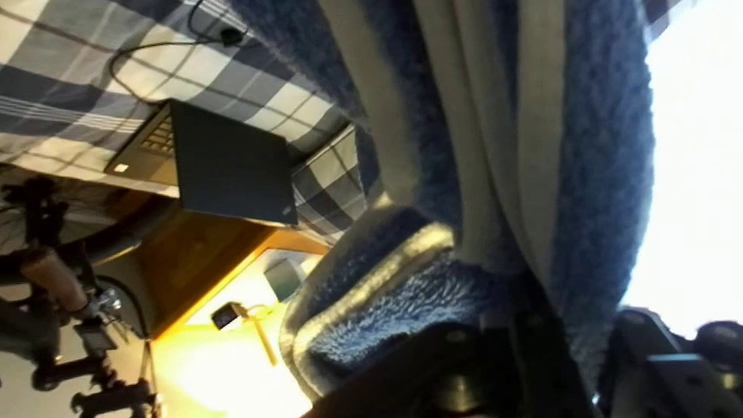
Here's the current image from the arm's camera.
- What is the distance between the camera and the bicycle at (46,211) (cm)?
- 122.7cm
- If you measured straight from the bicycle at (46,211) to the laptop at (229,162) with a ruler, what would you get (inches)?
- 16.4in
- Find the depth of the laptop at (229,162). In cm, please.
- 121.5cm
